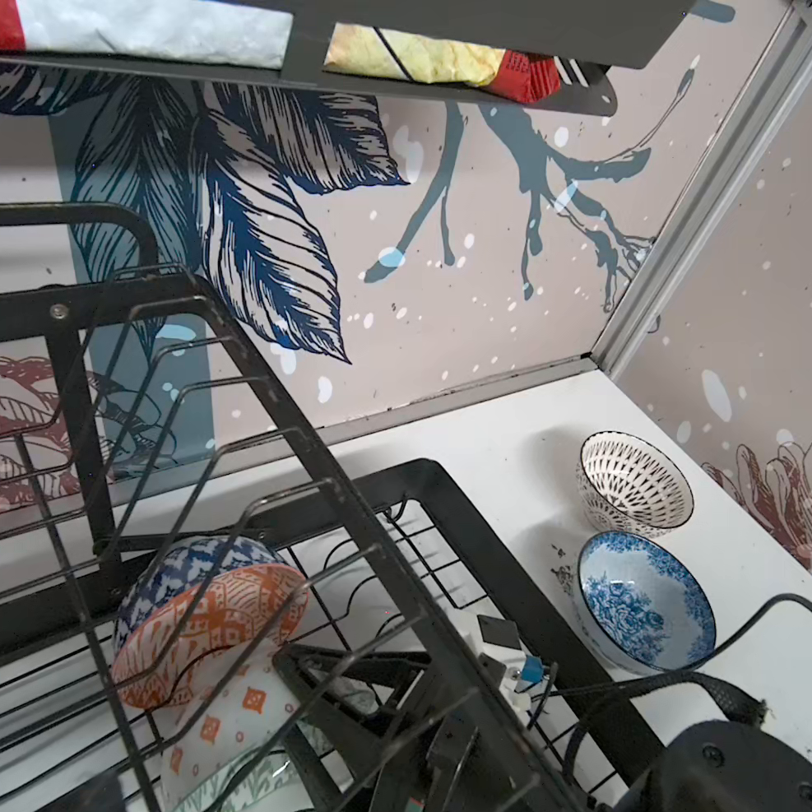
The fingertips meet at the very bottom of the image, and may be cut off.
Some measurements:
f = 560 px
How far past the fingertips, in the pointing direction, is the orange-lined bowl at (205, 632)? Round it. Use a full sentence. Ignoring sideways offset, the orange-lined bowl at (205, 632) is ahead of the fingertips along the gripper's axis by 0.16 m.
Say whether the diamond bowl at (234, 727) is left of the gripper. yes
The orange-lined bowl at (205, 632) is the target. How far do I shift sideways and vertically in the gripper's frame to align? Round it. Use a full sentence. Move the gripper 0.09 m to the left and 0.11 m down.
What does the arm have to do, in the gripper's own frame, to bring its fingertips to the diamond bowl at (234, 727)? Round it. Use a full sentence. Move the gripper 0.08 m to the left, 0.15 m down and 0.14 m forward.
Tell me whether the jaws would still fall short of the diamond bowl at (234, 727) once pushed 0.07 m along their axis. yes
